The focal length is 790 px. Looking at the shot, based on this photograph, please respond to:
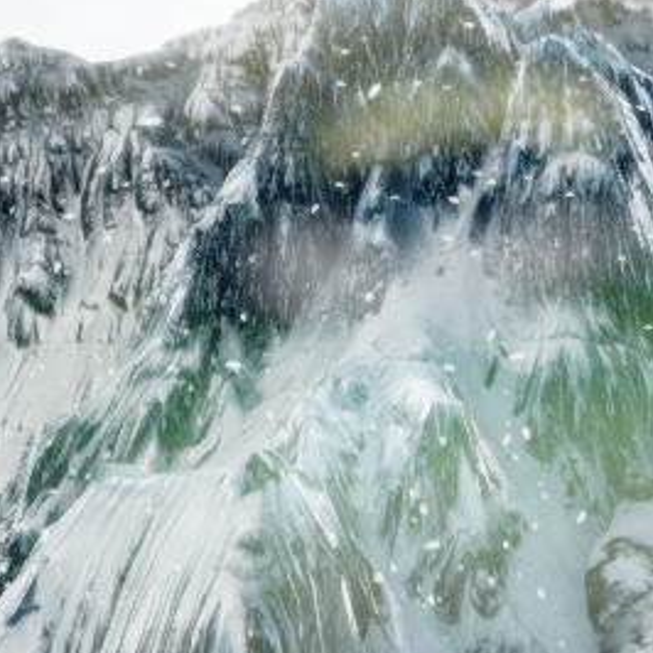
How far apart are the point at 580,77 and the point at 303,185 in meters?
3.52

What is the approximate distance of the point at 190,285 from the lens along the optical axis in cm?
872

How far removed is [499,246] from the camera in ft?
26.5

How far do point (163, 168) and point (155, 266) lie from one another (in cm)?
165

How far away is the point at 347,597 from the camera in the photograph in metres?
4.90

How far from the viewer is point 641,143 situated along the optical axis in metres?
8.46

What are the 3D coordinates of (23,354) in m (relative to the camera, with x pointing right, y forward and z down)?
(-3.78, 11.12, 0.23)

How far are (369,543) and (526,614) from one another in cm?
112

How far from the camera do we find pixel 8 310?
37.3ft

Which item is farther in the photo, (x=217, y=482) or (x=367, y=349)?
(x=367, y=349)

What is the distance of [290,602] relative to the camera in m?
4.67

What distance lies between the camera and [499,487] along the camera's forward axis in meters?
6.00

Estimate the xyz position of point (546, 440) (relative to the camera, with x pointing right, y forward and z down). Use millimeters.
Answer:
(1775, 6331, 880)

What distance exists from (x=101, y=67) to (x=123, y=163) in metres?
2.36

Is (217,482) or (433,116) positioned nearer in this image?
(217,482)

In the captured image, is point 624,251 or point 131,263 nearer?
point 624,251

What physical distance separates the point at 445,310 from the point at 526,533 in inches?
99.0

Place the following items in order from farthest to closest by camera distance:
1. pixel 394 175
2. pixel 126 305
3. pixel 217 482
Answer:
pixel 126 305 > pixel 394 175 > pixel 217 482

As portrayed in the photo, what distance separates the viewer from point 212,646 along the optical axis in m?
4.49

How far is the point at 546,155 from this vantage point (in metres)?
8.34

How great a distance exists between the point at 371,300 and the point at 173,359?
2.05 meters

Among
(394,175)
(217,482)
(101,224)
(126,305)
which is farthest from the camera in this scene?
(101,224)

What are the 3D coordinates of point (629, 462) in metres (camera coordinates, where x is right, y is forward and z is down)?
(2.45, 6.31, 1.07)
